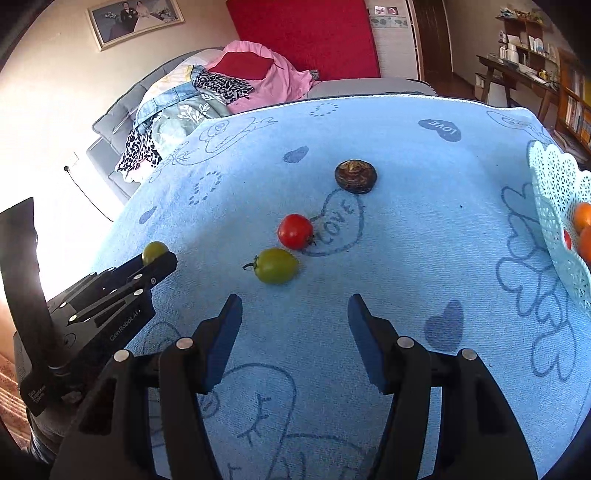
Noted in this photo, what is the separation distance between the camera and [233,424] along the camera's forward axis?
0.12 meters

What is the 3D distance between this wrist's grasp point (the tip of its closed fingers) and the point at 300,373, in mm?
50

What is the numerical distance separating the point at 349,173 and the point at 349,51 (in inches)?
116.15

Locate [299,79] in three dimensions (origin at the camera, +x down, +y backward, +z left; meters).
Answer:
(-1.429, -1.619, -0.058)

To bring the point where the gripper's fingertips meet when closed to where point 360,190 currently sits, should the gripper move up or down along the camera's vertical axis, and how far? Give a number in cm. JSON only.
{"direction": "up", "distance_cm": 8.5}

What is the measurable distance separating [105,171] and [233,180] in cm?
156.3

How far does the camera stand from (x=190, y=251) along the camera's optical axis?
0.22 meters

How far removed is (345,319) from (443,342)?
7.1 cm

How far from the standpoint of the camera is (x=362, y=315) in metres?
0.10

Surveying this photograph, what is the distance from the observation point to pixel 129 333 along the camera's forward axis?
0.327 ft

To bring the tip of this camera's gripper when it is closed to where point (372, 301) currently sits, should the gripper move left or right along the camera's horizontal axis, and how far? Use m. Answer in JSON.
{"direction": "right", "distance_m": 0.055}

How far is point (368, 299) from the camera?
0.15m

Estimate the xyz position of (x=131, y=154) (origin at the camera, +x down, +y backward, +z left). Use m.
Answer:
(-0.585, -1.144, 1.071)

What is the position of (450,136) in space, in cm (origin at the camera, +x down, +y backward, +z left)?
(-14.3, -22.8, -21.3)

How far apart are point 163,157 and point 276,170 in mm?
881

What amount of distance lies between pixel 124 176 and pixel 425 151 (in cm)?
165.6

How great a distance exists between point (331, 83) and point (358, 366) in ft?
7.24

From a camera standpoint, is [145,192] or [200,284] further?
[145,192]

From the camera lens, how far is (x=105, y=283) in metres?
0.14

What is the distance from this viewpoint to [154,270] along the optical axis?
0.15 meters

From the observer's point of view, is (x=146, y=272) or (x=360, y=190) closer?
(x=146, y=272)

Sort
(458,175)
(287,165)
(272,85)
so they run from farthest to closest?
(272,85) > (287,165) > (458,175)

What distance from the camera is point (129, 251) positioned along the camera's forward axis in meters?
0.26

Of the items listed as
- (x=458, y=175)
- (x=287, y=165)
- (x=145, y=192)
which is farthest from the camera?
(x=145, y=192)

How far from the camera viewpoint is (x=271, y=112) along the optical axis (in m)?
0.41

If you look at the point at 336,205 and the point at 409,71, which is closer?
the point at 336,205

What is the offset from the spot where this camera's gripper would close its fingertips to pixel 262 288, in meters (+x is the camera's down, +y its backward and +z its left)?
(0.000, -0.048, 0.025)
